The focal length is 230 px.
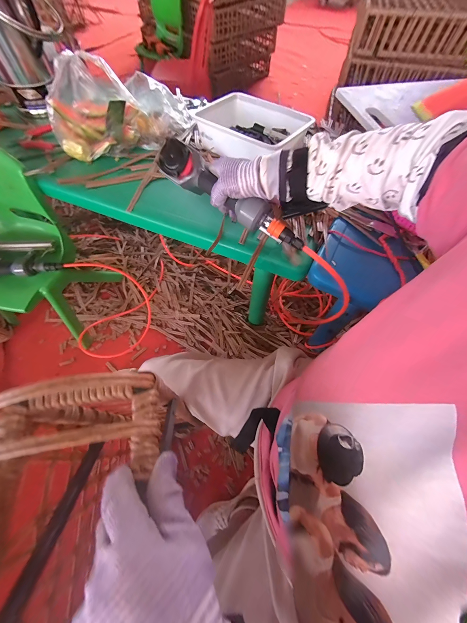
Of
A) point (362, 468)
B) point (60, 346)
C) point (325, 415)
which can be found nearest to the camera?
point (362, 468)

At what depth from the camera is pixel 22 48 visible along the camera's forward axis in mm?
635

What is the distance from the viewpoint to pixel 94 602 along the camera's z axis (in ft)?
0.380

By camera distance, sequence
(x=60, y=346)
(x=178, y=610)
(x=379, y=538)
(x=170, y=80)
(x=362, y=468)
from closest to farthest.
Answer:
(x=178, y=610) → (x=379, y=538) → (x=362, y=468) → (x=60, y=346) → (x=170, y=80)

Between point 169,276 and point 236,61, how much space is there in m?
2.015

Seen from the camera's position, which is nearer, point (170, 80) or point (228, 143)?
point (228, 143)

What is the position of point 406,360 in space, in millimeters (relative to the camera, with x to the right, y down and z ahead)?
(126, 36, 170)

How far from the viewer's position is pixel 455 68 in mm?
1051

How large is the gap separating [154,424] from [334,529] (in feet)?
0.520

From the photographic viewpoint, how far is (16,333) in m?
0.909

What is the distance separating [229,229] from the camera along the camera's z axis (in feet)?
1.706

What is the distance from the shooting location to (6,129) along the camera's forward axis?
701mm

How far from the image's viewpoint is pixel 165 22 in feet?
5.532

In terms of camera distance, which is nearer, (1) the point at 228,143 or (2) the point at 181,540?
(2) the point at 181,540

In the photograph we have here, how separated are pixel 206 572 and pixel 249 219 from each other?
1.318ft

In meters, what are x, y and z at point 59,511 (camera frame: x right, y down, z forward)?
(-0.186, 0.213, 0.248)

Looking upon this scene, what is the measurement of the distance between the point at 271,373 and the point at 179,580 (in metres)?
0.329

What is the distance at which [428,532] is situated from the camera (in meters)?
0.124

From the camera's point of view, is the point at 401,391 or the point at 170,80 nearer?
the point at 401,391

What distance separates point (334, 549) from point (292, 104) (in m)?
2.742

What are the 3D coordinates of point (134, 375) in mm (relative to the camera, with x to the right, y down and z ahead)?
(-90, 58, 210)

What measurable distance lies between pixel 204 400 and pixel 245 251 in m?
0.310

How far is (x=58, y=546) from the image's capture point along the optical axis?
10.41 inches
